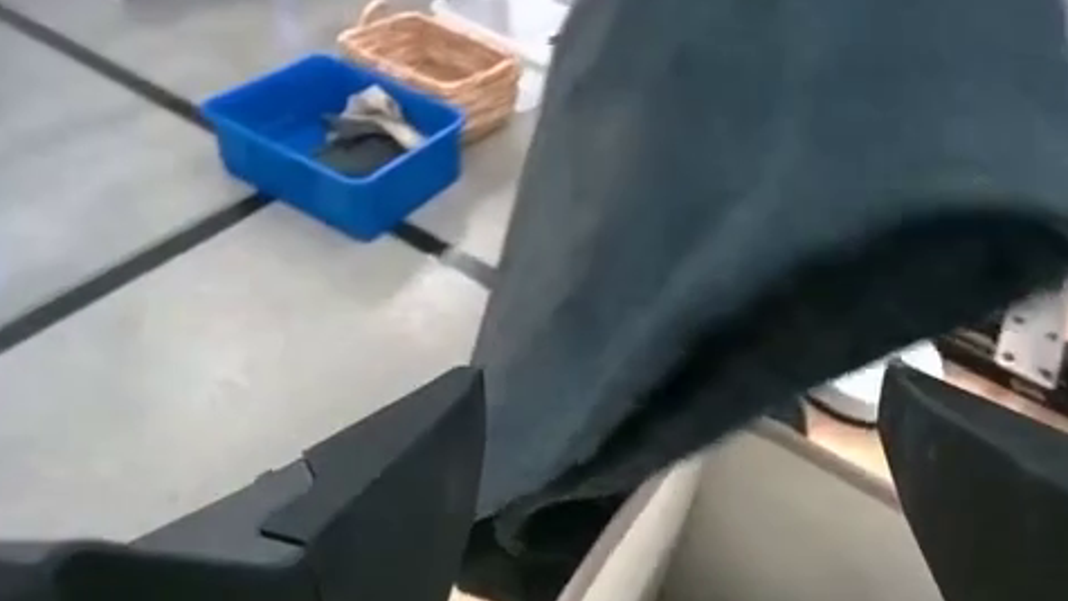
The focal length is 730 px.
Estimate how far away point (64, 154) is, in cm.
202.3
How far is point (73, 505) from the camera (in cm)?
127.7
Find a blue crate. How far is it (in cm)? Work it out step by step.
Pixel: (266, 115)
Edges: (236, 88), (441, 191)
Size in pixels = √((441 - 236)² + (191 - 88)²) = 229 px
True size ≈ 61.4 cm
Distance = focal length × true size / size in pixels = 730 × 61.4 / 229 = 195.7 cm
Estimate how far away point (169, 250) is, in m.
1.79
